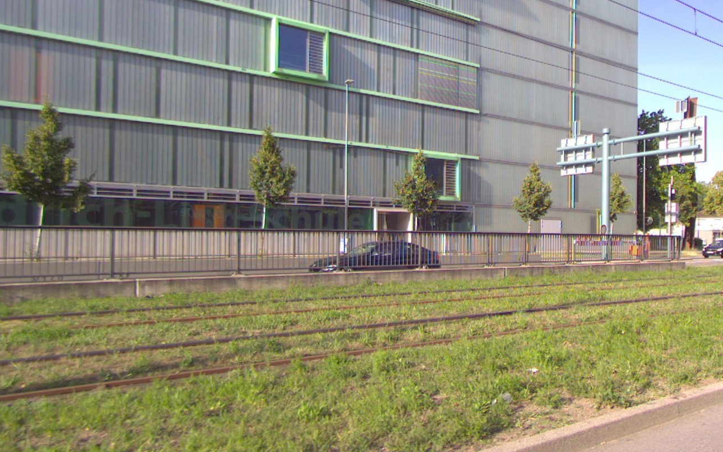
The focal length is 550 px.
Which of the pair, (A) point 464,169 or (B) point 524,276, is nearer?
(B) point 524,276

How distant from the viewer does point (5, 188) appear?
2987 centimetres

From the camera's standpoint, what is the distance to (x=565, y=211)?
163 ft

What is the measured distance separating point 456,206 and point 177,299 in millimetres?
34651

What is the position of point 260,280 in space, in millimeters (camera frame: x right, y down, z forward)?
(-2221, 1168, 12863)

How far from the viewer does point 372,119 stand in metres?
39.8

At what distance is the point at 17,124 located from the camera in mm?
30135

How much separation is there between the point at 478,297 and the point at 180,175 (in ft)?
87.4

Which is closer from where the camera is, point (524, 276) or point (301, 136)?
point (524, 276)

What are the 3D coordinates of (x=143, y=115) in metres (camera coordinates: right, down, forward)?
(-11.99, -5.94, 32.51)

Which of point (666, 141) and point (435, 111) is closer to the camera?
point (666, 141)

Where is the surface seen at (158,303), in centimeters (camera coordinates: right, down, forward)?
(-341, 127, 994)

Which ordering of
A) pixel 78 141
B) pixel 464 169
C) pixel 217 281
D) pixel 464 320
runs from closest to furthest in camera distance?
pixel 464 320, pixel 217 281, pixel 78 141, pixel 464 169

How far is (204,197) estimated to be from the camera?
3421 cm

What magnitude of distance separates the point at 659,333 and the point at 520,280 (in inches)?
285

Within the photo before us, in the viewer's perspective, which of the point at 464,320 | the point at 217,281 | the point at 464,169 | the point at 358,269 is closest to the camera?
the point at 464,320

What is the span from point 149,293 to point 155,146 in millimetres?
23547

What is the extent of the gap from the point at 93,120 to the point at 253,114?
8.70 meters

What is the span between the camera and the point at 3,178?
1000 inches

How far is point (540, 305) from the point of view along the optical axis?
373 inches

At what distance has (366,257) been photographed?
1436 cm

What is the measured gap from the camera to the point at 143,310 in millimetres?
9308

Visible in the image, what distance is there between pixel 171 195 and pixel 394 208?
1641 centimetres
